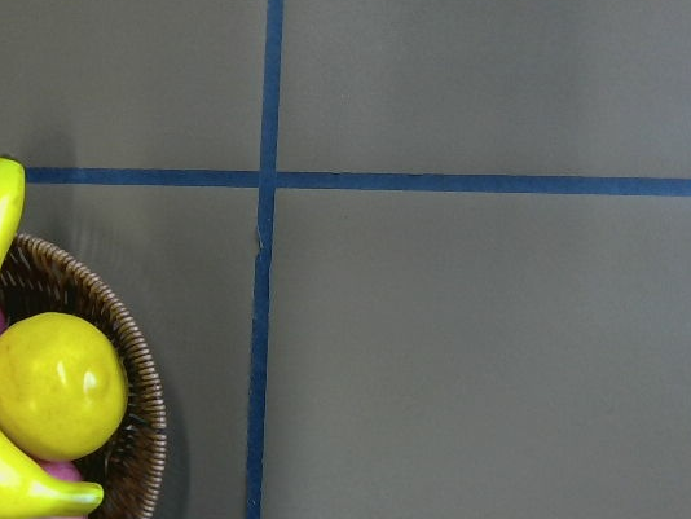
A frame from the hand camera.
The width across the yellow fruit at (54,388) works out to 8 cm.
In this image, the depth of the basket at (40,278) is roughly 36 cm.
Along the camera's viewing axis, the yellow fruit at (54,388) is 30 cm out.
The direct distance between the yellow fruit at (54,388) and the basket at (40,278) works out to 9 cm.
